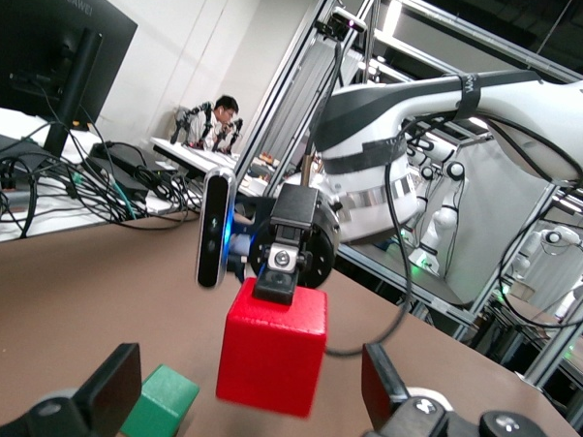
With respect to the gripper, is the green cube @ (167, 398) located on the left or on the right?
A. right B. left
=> B
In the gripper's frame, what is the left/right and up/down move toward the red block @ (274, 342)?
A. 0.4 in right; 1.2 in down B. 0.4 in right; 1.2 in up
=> A
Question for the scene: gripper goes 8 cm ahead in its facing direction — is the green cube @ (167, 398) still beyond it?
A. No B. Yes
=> B
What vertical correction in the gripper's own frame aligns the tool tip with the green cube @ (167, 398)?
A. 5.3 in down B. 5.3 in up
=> A
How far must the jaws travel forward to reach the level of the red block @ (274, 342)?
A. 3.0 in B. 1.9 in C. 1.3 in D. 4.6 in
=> A
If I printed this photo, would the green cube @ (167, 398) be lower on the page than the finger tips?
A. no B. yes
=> B
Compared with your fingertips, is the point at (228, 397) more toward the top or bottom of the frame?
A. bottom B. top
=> A
